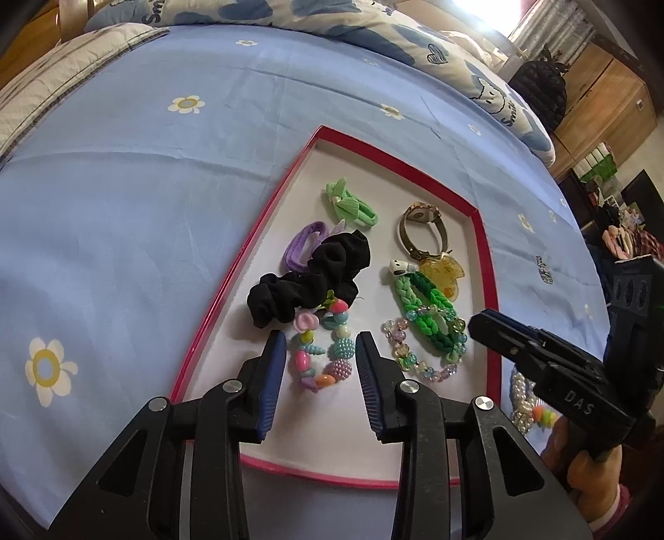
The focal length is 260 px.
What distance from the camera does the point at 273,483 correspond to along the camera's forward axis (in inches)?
4.10

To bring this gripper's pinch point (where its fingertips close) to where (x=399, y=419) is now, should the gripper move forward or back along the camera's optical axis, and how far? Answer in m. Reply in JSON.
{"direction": "back", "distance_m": 0.066}

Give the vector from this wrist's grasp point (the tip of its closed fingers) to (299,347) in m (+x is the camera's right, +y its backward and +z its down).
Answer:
(-0.012, -0.014, 0.008)

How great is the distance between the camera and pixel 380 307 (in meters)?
0.18

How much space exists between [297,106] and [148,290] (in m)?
0.28

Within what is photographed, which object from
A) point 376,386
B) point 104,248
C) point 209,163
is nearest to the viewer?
point 376,386

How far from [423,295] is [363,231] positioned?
7.4 centimetres

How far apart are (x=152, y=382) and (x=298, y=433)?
8.7 centimetres

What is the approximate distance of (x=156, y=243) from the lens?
0.15 metres

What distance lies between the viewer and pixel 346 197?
209 mm

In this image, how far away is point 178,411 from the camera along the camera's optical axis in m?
0.07

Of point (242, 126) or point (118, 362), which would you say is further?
point (242, 126)

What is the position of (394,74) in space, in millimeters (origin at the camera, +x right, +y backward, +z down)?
(190, -490, -508)

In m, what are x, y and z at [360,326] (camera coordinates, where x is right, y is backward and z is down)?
(0.027, -0.171, 0.036)

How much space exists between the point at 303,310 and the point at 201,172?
0.497 feet

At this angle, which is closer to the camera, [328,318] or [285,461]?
[285,461]

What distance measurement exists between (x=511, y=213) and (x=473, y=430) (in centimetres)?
45.1

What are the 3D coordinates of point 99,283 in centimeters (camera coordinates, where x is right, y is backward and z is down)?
(-14.5, -12.2, 0.7)

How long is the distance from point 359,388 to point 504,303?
0.21 m

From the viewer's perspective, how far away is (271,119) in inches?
9.94

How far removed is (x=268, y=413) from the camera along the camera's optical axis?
7.6cm

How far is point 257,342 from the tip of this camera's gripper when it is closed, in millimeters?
39

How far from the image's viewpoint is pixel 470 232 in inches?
10.28

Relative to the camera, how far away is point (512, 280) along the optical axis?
0.882 feet

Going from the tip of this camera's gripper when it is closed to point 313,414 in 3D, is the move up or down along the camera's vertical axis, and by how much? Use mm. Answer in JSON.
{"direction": "down", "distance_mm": 47}

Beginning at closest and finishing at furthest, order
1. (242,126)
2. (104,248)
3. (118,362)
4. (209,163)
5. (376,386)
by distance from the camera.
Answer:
1. (376,386)
2. (118,362)
3. (104,248)
4. (209,163)
5. (242,126)

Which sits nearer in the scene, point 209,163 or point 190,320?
point 190,320
